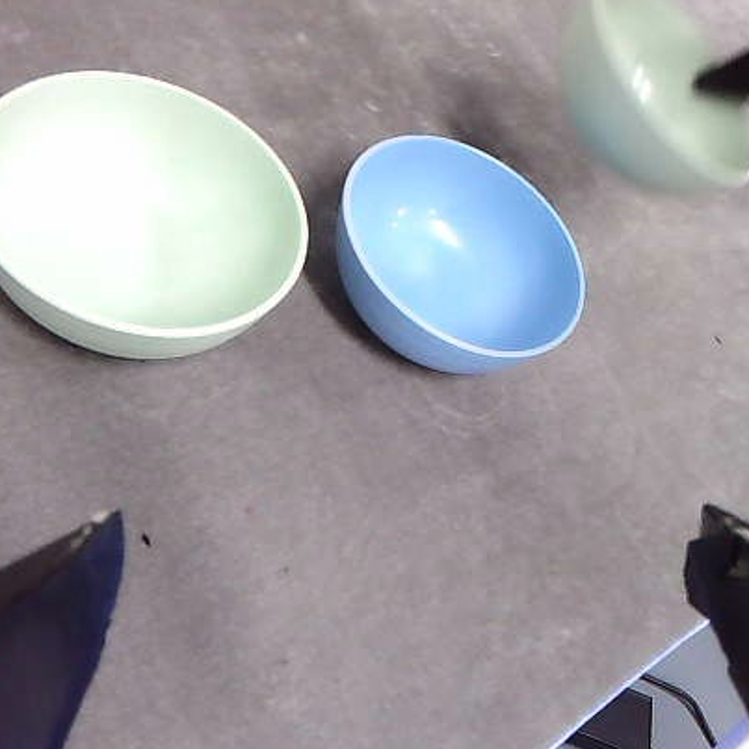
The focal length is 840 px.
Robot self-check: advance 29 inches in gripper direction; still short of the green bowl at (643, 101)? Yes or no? No.
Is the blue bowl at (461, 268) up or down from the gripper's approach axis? For pointing at the blue bowl at (461, 268), the required vertical shift in gripper coordinates is down.
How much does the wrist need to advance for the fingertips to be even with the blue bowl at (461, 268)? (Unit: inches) The forward offset of the blue bowl at (461, 268) from the gripper's fingertips along the approach axis is 14.1 inches.
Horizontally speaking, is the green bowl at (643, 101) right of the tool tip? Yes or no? Yes.
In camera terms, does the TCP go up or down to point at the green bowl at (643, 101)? From the wrist cam's viewpoint, getting the tool on the green bowl at (643, 101) means going up.
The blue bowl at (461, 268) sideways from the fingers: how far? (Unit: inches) Laterally, the blue bowl at (461, 268) lies away from the gripper tips by 1.1 inches right.
